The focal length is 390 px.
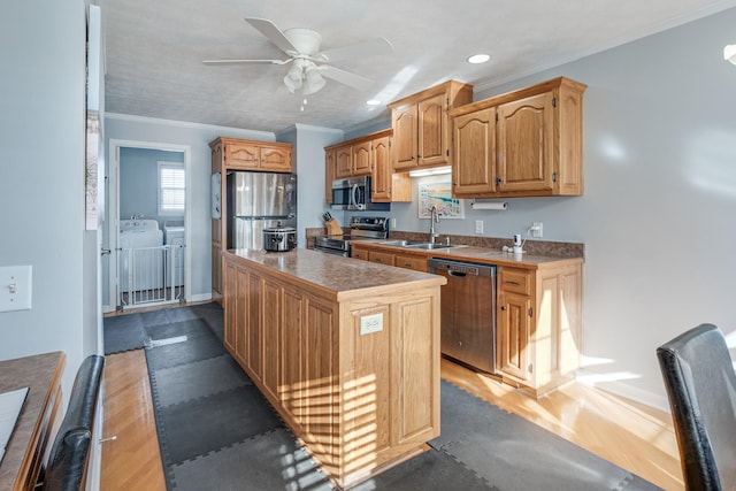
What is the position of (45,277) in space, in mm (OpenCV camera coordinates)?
(-840, 84, 1011)

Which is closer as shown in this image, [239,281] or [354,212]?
[239,281]

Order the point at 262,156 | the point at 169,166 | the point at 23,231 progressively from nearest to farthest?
the point at 23,231
the point at 262,156
the point at 169,166

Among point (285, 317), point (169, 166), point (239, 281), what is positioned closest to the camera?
point (285, 317)

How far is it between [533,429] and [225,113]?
178 inches

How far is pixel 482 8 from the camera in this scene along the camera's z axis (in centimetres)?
229

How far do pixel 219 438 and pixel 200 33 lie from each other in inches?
102

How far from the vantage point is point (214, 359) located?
3.35m

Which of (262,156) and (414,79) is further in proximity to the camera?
(262,156)

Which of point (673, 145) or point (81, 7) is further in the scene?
point (673, 145)

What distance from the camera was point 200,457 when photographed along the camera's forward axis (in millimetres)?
2018

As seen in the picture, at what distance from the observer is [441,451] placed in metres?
2.06

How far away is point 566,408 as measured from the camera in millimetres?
2568

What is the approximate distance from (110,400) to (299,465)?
1.57 metres

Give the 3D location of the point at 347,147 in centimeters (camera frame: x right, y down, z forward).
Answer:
(-27, -129, 511)

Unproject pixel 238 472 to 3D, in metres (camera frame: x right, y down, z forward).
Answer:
(-0.63, 1.11, 1.90)

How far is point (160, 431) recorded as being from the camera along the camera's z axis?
7.38 ft

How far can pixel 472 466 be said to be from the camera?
6.40ft

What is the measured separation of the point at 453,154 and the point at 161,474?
3.10m

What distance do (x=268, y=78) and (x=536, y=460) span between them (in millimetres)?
3465

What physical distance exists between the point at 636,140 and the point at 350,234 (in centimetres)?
373

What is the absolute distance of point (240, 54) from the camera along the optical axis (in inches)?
117

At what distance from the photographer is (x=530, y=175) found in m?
2.94
